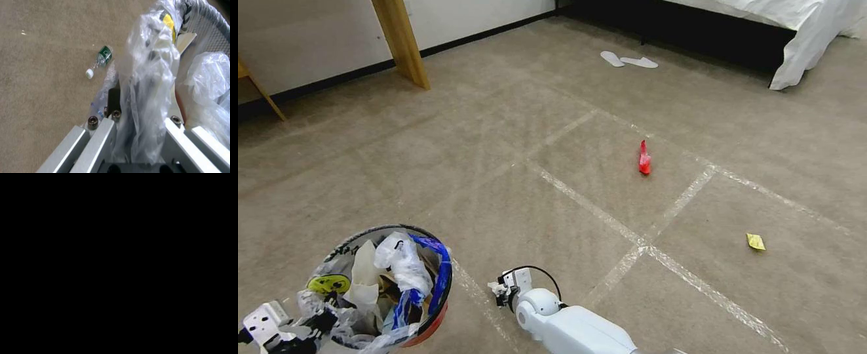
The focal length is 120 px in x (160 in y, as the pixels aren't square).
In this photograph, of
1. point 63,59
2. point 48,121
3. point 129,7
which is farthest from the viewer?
point 129,7

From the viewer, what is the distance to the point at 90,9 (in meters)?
0.664

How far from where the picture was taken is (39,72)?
1.506 ft

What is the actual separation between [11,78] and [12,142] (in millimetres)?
171

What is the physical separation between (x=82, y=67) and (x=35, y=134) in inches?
10.23

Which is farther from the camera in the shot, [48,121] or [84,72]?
[84,72]

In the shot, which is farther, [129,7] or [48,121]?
[129,7]

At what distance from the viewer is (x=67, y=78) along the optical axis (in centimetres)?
49.0

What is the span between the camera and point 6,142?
1.171ft

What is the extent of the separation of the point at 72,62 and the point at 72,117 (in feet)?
0.608

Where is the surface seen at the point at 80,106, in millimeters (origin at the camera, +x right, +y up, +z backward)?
(-140, -62, -473)

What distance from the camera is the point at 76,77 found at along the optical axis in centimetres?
50.5

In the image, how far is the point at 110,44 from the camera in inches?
24.54

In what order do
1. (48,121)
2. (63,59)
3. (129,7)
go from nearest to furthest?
(48,121), (63,59), (129,7)

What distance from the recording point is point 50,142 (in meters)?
0.395

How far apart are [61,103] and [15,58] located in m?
0.218

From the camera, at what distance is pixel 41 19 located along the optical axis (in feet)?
1.745

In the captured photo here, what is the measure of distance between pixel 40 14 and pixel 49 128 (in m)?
0.398

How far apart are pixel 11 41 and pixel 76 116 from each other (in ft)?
1.125

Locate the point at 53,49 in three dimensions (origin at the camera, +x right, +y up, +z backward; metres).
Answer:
(-0.265, 0.120, -0.509)

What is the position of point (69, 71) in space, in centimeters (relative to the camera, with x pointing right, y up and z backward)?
(-19.5, 4.7, -50.2)

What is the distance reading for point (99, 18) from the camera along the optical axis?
66.4 centimetres

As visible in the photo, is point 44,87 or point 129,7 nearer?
point 44,87
